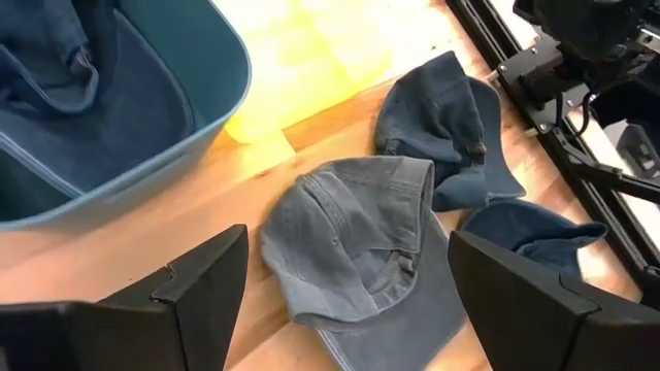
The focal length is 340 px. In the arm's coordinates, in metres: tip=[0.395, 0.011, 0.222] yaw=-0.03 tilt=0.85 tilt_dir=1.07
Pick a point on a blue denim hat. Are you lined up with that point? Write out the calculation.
Blue denim hat: pixel (438, 124)
Spot straight below the gripper: (231, 295)
Error right in the picture ~ 0.216 m
Error up in the picture ~ 0.205 m
Picture right, in the arm's axes = (cos(yaw), sin(yaw)) = (cos(-0.03), sin(-0.03)) = (1.000, -0.030)
Picture up, in the arm's axes = (-sin(yaw), cos(yaw)) = (0.030, 1.000)
Move = error right * picture right + error up * picture up = 0.216 * (1.000, -0.030) + 0.205 * (0.030, 1.000) = (0.222, 0.199) m
Goal = tip + move = (0.395, 0.011) + (0.222, 0.199) = (0.617, 0.210) m
Length of the move = sqrt(0.222**2 + 0.199**2) = 0.298 m
Lined up (within 0.02 m)? 0.298 >= 0.02, so no
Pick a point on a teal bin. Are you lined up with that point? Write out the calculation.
Teal bin: pixel (184, 27)
Spot straight below the gripper: (231, 295)
Error right in the picture ~ -0.075 m
Error up in the picture ~ 0.195 m
Picture right, in the arm's axes = (cos(yaw), sin(yaw)) = (cos(-0.03), sin(-0.03)) = (1.000, -0.030)
Picture up, in the arm's axes = (-sin(yaw), cos(yaw)) = (0.030, 1.000)
Move = error right * picture right + error up * picture up = -0.075 * (1.000, -0.030) + 0.195 * (0.030, 1.000) = (-0.069, 0.197) m
Goal = tip + move = (0.395, 0.011) + (-0.069, 0.197) = (0.326, 0.208) m
Length of the move = sqrt((-0.069)**2 + 0.197**2) = 0.209 m
Lined up (within 0.02 m)? 0.209 >= 0.02, so no
